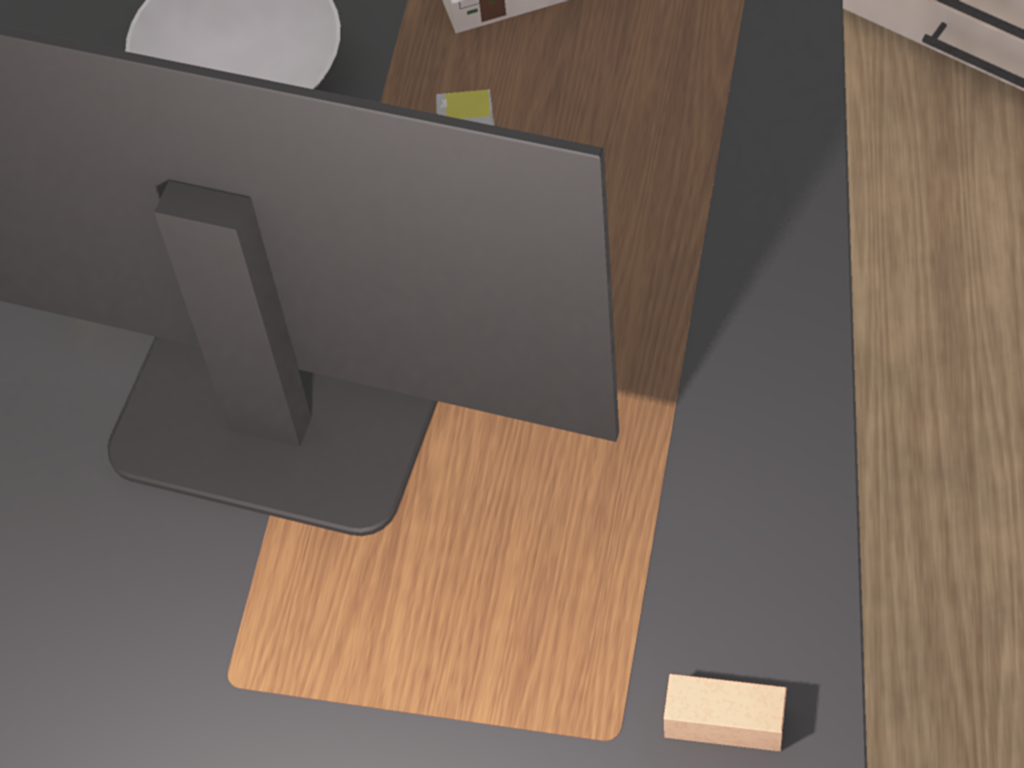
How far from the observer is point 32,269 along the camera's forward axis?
5.225ft

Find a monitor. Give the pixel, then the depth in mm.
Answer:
[301, 271], 1484 mm

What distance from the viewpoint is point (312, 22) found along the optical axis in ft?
6.038

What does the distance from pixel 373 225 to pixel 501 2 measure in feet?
1.564

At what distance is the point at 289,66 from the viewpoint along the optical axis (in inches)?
72.30

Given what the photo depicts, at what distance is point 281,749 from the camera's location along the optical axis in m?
1.532

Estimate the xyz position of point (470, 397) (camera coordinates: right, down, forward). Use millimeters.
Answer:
(-28, 9, 1560)

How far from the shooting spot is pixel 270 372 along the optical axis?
155.8 cm

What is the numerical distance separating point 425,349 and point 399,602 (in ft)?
0.610

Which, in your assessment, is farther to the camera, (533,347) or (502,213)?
(533,347)

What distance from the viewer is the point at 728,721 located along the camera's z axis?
1486 millimetres

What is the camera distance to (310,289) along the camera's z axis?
1.501 metres

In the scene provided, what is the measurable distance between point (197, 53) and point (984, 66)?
114.1 cm

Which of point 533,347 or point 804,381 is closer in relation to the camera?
point 533,347

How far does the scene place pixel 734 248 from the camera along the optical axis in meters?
1.720

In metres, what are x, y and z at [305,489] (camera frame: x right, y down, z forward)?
(-0.147, 0.075, 1.623)

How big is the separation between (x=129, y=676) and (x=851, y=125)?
1.412 m

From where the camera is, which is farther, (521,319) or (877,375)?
(877,375)
